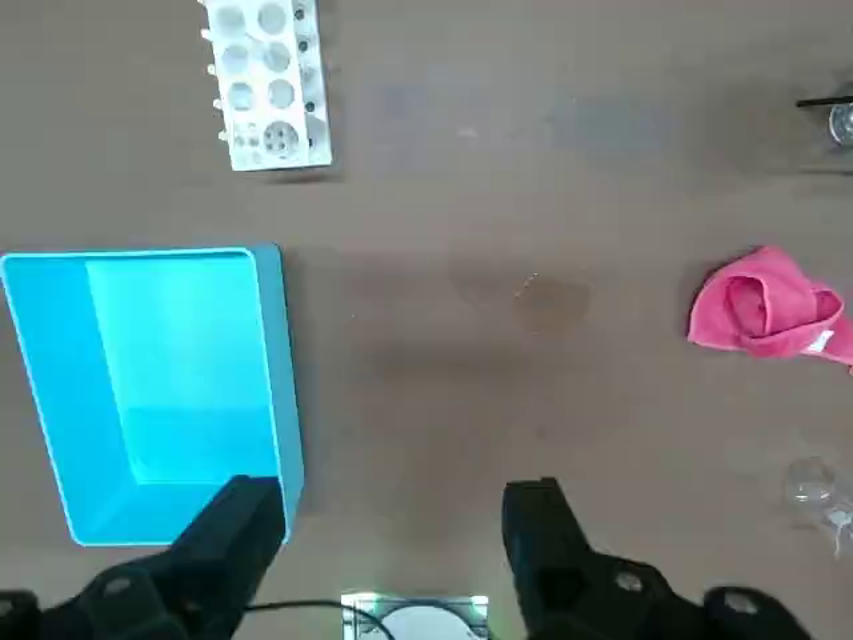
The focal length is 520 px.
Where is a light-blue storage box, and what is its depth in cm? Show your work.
Location: (155, 350)
Opposite edges: (148, 250), (157, 544)
Size in the image = √((157 − 148)² + (544 − 250)²) = 294 px
Physical size ≈ 32.5 cm
Depth = focal length × physical size / size in the image = 520 × 32.5 / 294 = 57.5 cm
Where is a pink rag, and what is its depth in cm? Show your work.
Location: (760, 307)
Opposite edges: (769, 356), (778, 250)
Size in the image = √((778 − 769)² + (356 − 250)²) = 106 px
Physical size ≈ 11.2 cm
Depth = focal length × physical size / size in the image = 520 × 11.2 / 106 = 54.9 cm
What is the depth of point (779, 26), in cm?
48.8
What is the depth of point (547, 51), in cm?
50.0
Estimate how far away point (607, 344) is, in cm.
58.4
